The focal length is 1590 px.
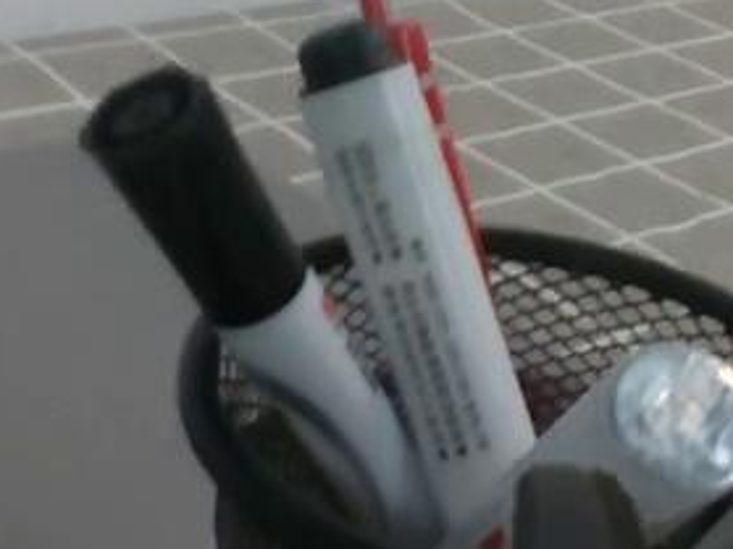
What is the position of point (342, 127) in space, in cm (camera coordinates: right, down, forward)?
(-0.3, -2.0, 21.1)

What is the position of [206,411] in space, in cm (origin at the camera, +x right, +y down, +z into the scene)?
(-2.0, 1.7, 20.0)

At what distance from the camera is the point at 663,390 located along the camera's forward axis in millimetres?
148

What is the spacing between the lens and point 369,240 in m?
0.21

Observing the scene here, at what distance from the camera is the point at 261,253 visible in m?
0.19

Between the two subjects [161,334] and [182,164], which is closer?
[182,164]

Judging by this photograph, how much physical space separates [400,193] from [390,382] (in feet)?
0.09

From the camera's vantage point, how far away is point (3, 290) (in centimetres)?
40.8

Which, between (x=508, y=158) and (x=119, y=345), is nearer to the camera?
(x=119, y=345)

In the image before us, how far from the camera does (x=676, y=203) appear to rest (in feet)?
1.65

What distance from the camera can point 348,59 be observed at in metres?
0.21

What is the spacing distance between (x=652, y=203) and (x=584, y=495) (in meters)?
0.40

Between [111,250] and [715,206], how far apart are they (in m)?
0.19

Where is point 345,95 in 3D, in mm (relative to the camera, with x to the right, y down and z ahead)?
(-3, -24, 210)

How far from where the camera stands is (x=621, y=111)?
56.6cm

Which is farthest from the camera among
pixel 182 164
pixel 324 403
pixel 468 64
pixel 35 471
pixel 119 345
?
pixel 468 64

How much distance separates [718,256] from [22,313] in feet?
0.67

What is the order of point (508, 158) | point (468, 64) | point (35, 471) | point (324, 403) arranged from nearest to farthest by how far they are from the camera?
point (324, 403), point (35, 471), point (508, 158), point (468, 64)

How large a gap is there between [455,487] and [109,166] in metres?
0.07

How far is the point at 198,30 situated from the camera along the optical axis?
591 millimetres

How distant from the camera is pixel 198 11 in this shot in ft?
1.99

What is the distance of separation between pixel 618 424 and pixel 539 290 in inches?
3.81

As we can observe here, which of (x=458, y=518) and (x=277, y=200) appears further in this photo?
(x=277, y=200)
